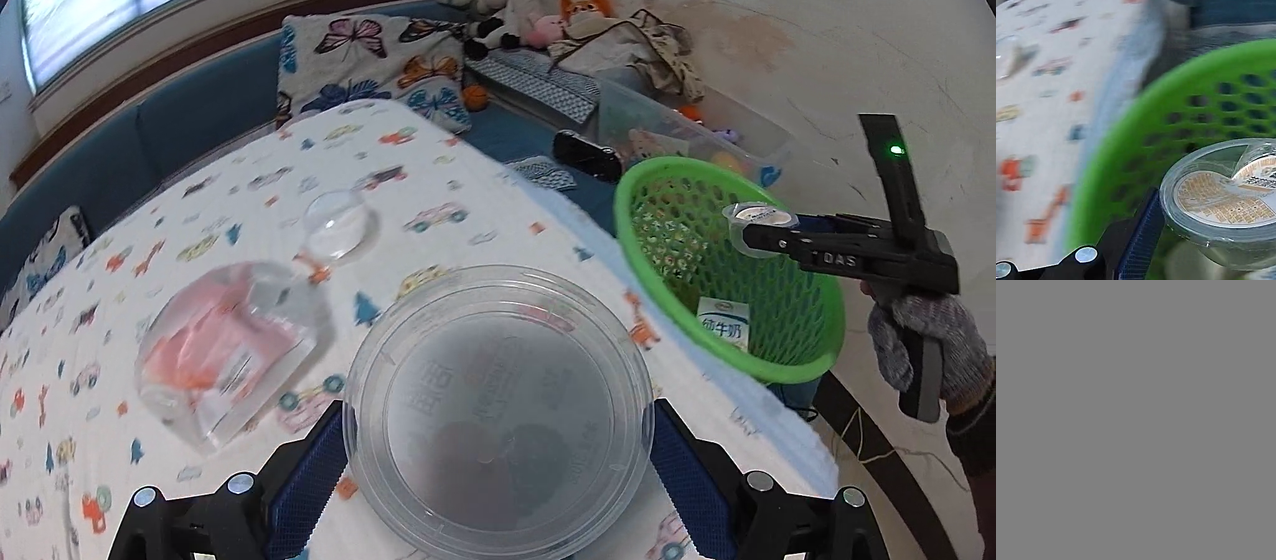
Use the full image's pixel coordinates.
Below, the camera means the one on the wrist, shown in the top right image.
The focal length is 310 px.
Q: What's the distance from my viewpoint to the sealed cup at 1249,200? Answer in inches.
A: 4.0 inches
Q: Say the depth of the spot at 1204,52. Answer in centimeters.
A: 72.0 centimeters
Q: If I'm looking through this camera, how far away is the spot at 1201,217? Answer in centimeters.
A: 10.1 centimeters
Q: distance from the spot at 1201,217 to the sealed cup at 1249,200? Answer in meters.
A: 0.018 meters
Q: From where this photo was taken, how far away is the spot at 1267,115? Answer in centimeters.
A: 24.8 centimeters
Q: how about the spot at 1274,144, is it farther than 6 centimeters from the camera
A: yes
